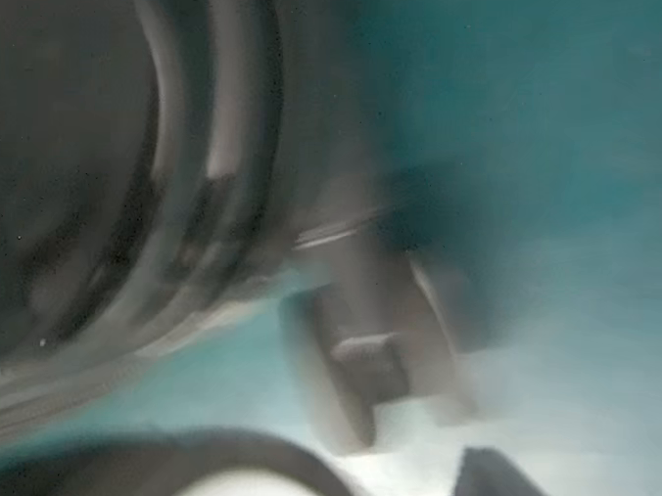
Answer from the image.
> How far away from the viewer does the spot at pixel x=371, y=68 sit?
26.5 cm, roughly.
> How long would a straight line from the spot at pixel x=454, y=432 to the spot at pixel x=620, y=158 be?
It's about 10.8 cm.
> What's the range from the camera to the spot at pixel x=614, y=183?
Maybe 25.5 cm.
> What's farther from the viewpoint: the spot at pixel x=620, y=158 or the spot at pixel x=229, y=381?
The more distant is the spot at pixel x=229, y=381.
